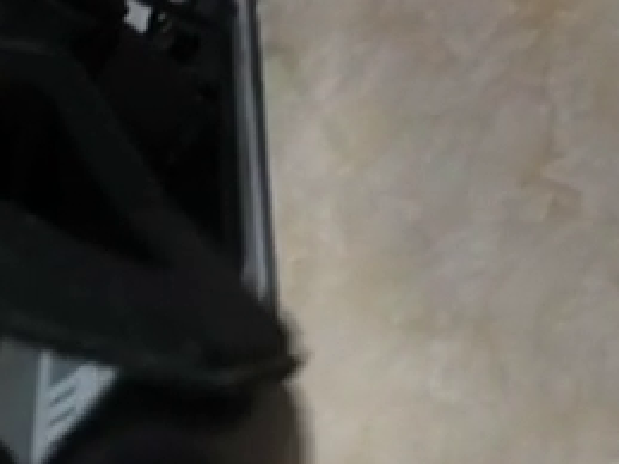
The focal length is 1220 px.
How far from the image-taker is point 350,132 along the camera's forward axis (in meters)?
0.479

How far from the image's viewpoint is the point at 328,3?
542 millimetres

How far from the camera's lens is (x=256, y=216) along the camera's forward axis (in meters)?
0.490

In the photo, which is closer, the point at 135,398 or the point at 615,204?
the point at 135,398

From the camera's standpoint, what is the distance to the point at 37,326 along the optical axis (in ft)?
0.400

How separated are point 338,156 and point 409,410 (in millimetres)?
130

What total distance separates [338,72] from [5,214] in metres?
0.389

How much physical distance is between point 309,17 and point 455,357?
8.69 inches

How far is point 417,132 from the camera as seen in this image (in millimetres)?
450

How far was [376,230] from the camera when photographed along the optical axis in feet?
1.433

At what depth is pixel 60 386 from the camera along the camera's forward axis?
0.521m

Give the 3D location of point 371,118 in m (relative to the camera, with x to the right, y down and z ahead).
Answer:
(0.024, -0.044, 0.474)

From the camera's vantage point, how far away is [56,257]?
4.85 inches

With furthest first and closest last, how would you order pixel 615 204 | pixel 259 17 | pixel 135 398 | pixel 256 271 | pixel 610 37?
1. pixel 259 17
2. pixel 256 271
3. pixel 610 37
4. pixel 615 204
5. pixel 135 398

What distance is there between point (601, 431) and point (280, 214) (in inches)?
7.47

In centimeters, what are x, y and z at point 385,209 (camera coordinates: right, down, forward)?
(2.8, -0.8, 43.9)

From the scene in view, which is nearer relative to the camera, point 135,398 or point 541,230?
point 135,398

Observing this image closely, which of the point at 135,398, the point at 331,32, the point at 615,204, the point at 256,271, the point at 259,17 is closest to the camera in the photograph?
the point at 135,398

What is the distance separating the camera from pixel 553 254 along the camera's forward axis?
0.374 m

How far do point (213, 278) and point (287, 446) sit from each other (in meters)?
0.020

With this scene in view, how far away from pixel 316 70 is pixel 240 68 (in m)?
0.050

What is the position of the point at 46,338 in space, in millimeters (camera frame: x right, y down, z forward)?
(-27, 11, 122)
